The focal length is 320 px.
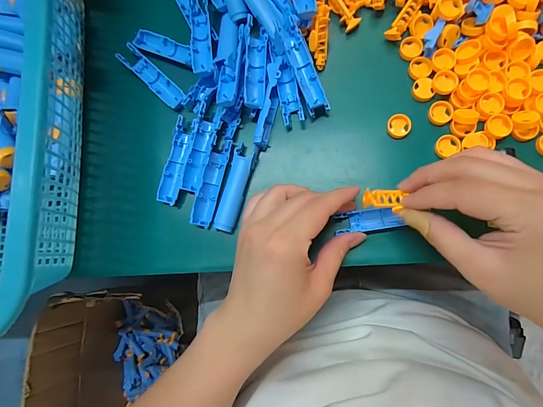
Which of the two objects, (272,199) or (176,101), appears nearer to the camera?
(272,199)

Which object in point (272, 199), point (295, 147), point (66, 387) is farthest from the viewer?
point (66, 387)

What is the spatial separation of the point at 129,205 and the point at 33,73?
11.9 cm

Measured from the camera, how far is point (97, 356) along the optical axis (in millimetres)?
828

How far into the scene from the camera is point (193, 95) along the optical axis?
0.29 m

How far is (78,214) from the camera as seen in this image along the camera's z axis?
0.30 meters

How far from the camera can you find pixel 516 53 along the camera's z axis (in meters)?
0.25

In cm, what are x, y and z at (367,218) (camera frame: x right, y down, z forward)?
(8.1, 1.3, 26.1)

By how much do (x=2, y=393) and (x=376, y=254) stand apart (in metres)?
1.50

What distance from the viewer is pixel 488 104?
0.837 feet

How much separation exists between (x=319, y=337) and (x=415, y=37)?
28.8cm

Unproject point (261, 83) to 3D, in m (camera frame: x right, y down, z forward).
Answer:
(-0.007, -0.104, 0.277)

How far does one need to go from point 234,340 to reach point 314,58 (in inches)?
9.47

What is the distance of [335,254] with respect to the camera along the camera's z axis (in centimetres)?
24.2

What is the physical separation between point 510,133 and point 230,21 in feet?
0.86

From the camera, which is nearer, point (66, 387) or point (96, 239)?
point (96, 239)

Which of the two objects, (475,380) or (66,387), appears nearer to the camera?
(475,380)

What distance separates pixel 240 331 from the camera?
0.22m

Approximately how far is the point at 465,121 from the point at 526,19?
0.313 ft

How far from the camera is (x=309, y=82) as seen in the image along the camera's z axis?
0.884 feet

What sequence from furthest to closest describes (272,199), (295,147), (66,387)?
(66,387), (295,147), (272,199)

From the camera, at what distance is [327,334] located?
0.30 metres

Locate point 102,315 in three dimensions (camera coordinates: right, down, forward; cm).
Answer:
(-42.8, 28.7, 84.4)
